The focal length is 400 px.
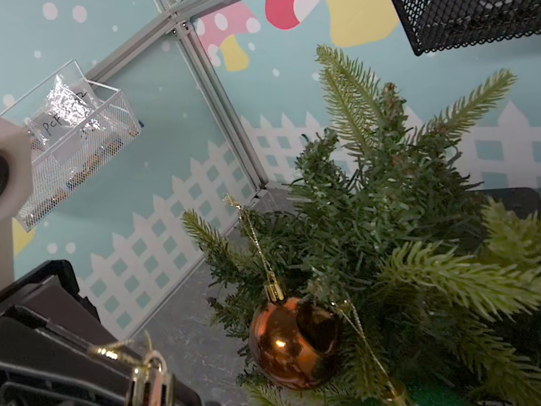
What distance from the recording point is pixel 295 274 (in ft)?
0.81

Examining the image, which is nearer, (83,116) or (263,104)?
(83,116)

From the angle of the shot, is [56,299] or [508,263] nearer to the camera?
[56,299]

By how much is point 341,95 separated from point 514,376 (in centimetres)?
18.5

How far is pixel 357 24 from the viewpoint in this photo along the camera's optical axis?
2.112ft

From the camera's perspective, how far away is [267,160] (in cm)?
98.2

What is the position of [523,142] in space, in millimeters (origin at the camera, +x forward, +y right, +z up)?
(634, 299, 71)

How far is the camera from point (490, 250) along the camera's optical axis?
0.617 feet

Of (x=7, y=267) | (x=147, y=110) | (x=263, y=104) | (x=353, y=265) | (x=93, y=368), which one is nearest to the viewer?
(x=93, y=368)

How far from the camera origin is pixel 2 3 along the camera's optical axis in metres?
0.59

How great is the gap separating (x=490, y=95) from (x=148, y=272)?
0.73 m

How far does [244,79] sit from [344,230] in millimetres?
670

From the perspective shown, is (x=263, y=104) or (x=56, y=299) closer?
(x=56, y=299)

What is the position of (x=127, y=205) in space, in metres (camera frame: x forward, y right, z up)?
(0.807, -0.300, -0.005)

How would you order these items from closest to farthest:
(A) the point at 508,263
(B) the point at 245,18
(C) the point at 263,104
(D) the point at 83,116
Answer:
1. (A) the point at 508,263
2. (D) the point at 83,116
3. (B) the point at 245,18
4. (C) the point at 263,104

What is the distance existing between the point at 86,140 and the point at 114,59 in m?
0.22

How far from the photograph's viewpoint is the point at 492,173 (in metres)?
0.69

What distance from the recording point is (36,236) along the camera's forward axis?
0.68 meters

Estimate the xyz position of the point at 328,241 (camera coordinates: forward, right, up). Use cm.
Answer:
(22.3, 2.6, -1.8)

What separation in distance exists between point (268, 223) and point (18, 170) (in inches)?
6.12

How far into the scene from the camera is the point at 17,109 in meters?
0.59

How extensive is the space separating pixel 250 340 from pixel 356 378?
0.06m

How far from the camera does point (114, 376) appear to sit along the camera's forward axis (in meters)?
0.12
